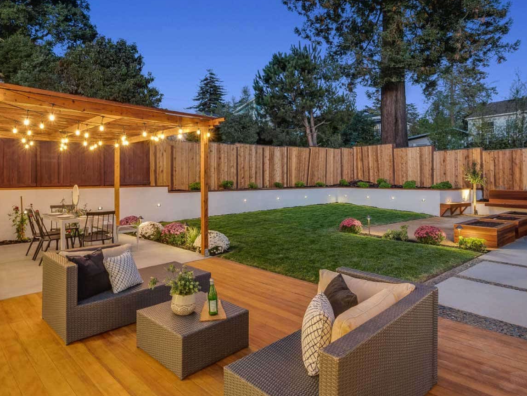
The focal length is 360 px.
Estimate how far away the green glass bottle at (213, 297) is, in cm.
272.1
